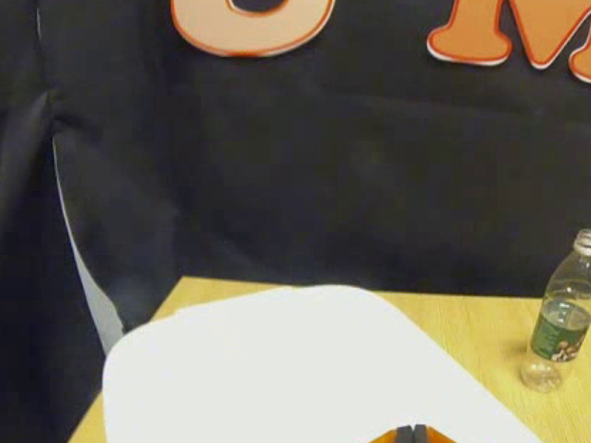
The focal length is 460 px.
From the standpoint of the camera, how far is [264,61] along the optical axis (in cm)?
59.1

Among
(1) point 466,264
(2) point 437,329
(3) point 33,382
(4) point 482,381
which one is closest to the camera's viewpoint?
(4) point 482,381

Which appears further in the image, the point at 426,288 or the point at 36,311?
the point at 36,311

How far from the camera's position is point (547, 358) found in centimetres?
38.6

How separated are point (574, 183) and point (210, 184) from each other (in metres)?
0.543

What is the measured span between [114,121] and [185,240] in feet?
0.869

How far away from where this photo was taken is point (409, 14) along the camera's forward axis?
521mm

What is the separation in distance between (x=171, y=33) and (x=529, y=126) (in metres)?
0.537

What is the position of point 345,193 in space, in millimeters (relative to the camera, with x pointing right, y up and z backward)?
(70, 46, -645)

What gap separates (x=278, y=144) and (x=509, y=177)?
0.330 meters

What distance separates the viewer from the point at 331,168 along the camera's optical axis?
0.635 metres

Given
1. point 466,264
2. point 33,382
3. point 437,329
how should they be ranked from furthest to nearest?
1. point 33,382
2. point 466,264
3. point 437,329

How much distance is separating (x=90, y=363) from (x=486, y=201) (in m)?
0.943

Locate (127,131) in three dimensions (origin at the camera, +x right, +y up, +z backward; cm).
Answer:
(-29.6, 17.3, -73.6)

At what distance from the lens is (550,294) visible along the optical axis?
37.3 cm

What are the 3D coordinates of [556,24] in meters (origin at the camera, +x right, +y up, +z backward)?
(0.323, 0.306, -0.475)

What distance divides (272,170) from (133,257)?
0.384 meters

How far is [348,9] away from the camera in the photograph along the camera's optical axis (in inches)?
21.11

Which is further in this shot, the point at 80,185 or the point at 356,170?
the point at 80,185

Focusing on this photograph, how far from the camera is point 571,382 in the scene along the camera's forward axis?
429 mm

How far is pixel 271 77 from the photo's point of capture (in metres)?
0.598

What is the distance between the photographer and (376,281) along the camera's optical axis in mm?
697

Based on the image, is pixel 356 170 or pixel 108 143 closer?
pixel 356 170
